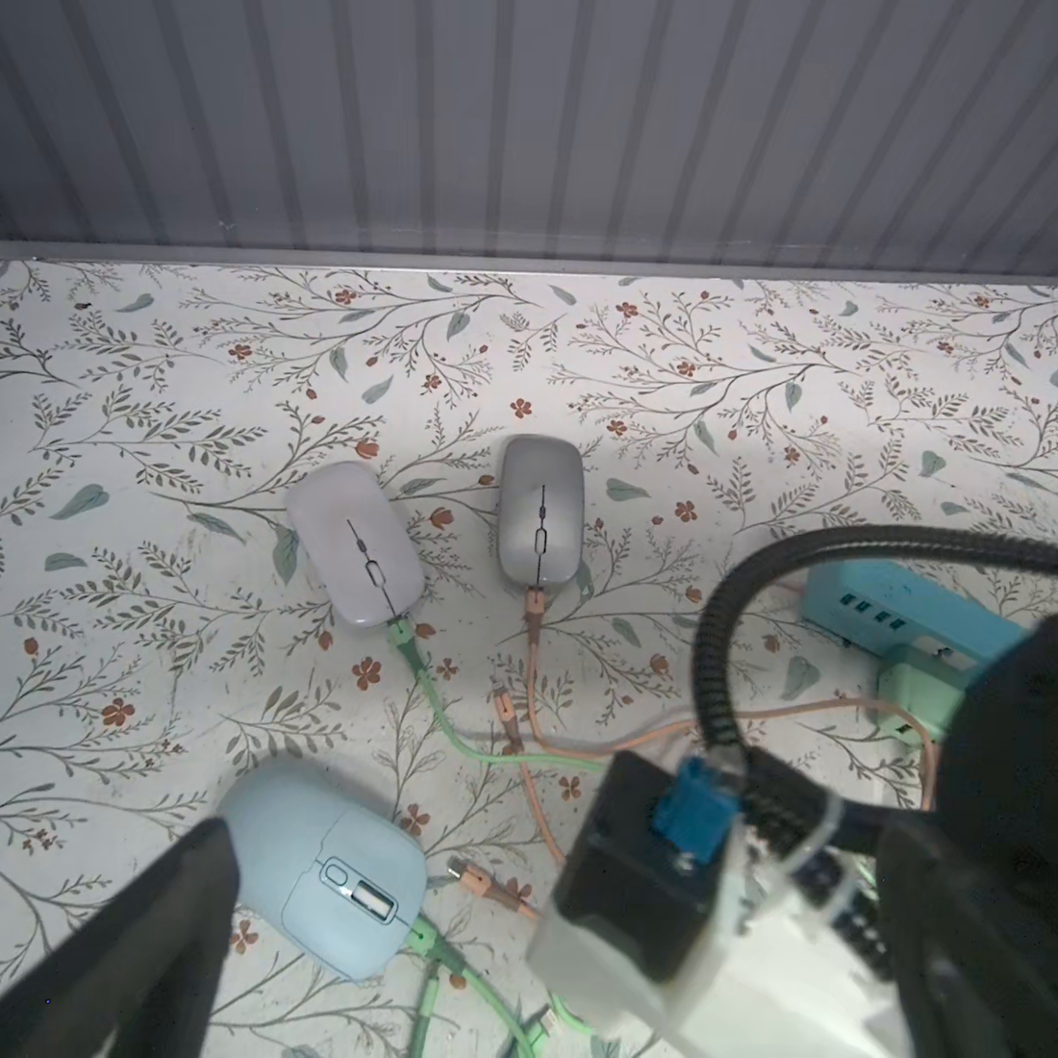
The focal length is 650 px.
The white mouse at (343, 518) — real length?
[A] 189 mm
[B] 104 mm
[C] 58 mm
[B]
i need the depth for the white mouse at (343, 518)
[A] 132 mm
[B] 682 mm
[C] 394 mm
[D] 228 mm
[C]
